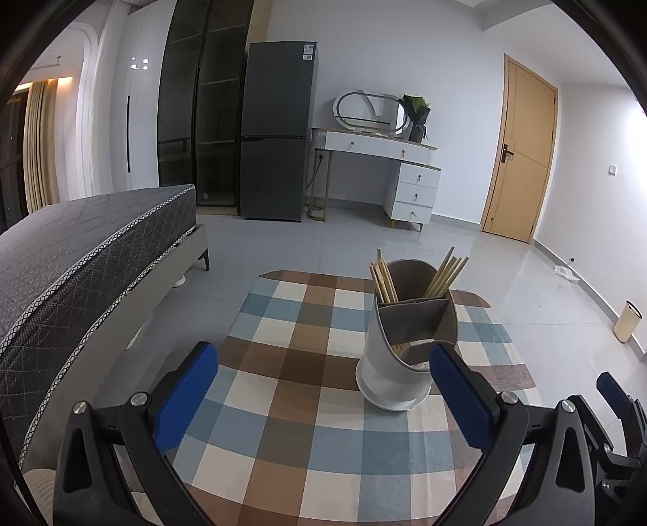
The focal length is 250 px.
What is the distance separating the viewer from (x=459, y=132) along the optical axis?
184.7 cm

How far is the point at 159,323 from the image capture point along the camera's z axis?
2.736ft

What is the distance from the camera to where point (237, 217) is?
74.34 inches

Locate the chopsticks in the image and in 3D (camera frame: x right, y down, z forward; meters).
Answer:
(384, 278), at (0.067, 0.003, 0.265)

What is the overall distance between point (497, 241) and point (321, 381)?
2680 mm

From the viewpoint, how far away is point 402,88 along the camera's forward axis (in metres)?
1.677

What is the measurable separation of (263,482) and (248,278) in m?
1.044

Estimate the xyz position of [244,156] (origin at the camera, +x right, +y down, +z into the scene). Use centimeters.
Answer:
(-56.8, -86.0, 159.5)

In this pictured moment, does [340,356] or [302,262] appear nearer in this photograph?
[340,356]

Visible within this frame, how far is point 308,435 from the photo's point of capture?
0.267 metres

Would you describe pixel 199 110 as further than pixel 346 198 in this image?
No

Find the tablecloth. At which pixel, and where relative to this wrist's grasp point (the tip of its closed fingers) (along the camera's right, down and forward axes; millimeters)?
[307, 405], offset (-20, 141, 176)

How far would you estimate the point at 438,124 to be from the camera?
1.832m

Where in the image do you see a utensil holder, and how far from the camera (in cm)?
[394,376], 26.0 cm

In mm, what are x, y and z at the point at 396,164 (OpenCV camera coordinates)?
(581, -882, 1772)

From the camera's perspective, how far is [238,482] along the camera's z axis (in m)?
0.197

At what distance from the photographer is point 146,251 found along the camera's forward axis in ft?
2.268

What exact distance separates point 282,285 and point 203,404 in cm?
31.8

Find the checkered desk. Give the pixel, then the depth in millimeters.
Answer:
[307, 425], 279 millimeters

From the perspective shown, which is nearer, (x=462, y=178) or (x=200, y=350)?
(x=200, y=350)

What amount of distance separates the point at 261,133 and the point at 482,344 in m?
1.742
